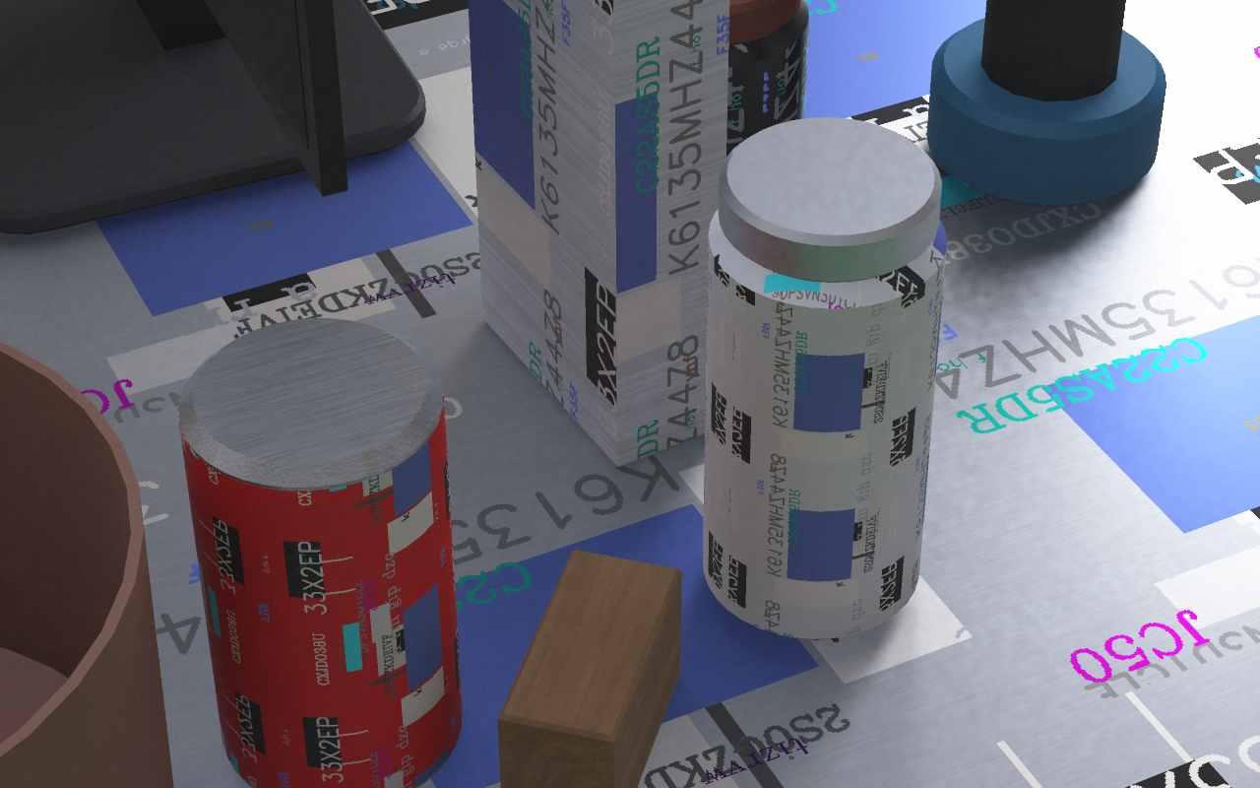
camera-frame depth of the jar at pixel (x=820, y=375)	73 cm
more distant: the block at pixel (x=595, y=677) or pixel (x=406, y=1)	pixel (x=406, y=1)
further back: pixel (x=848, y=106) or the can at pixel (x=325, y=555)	pixel (x=848, y=106)
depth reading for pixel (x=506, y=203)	87 cm
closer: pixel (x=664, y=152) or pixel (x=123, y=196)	pixel (x=664, y=152)
